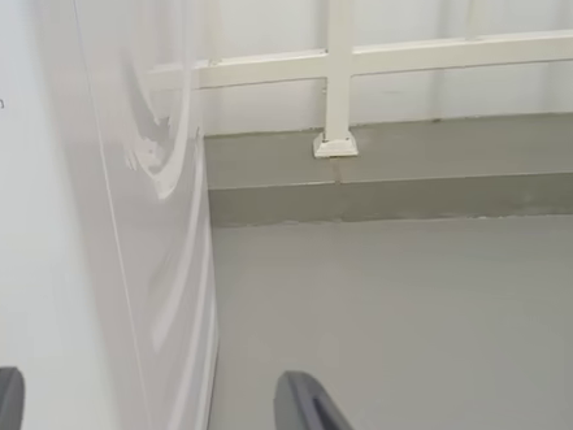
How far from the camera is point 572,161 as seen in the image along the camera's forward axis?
3.688ft

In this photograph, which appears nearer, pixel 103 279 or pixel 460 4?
pixel 103 279

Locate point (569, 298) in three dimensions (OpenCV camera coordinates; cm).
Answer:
(34.4, 10.9, 89.4)

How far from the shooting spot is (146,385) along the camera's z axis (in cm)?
37.2

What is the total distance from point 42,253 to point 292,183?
836mm

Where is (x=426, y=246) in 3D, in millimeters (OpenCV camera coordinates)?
(198, 51, 1023)

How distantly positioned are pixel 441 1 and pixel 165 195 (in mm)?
819

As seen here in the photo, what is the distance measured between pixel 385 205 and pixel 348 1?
1.028ft

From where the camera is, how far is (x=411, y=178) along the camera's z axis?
3.584 ft

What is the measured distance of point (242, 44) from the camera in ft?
3.76

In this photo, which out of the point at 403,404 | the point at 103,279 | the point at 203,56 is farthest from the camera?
the point at 203,56

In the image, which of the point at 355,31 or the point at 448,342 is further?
the point at 355,31

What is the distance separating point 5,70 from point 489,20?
3.430ft

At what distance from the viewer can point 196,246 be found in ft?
2.05

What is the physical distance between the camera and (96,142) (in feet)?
0.95

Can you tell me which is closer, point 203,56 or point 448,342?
point 448,342

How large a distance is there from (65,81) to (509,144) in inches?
40.73

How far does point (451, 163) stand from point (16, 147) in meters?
0.96

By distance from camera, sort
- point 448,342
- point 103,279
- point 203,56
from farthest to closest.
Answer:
point 203,56 → point 448,342 → point 103,279

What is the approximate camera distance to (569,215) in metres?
1.08

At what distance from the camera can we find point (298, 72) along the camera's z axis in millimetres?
1140

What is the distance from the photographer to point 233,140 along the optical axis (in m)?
1.25

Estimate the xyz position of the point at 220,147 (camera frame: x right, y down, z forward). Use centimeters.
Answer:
(-12.4, -12.1, 121.8)
